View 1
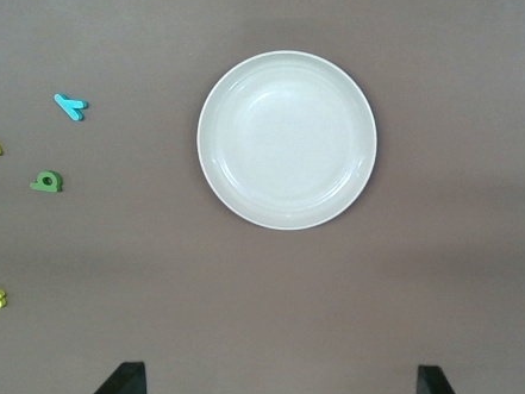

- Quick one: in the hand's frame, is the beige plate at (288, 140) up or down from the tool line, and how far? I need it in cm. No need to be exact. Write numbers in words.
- Up nine centimetres.
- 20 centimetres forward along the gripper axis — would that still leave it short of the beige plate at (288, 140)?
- Yes.
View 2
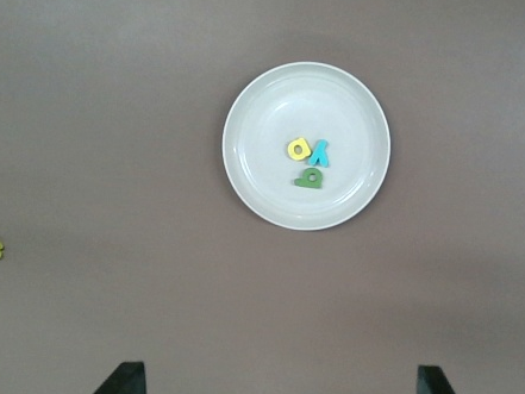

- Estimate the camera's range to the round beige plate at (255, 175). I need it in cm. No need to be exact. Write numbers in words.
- Fifty-seven centimetres.
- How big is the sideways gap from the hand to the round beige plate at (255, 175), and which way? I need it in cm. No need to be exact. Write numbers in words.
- Left six centimetres.
